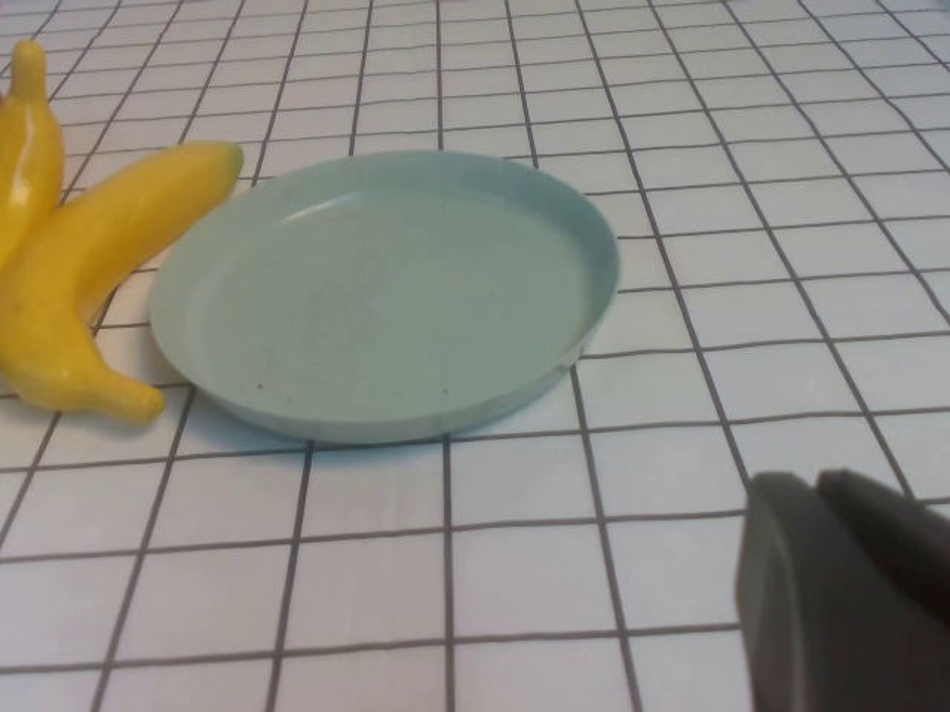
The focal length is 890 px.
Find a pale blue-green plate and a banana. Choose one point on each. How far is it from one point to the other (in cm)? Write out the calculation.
Pale blue-green plate: at (383, 297), depth ≈ 37.0 cm
Banana: at (57, 281), depth ≈ 33.4 cm
Offset across the image ≈ 11.7 cm
Depth offset = 37.0 - 33.4 = 3.6 cm
Straight-line distance = √(offset across the image² + depth offset²) = √(11.7² + 3.6²) = 12.2 cm
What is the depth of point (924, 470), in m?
0.297
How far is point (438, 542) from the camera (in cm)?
27.8
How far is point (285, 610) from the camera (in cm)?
26.1
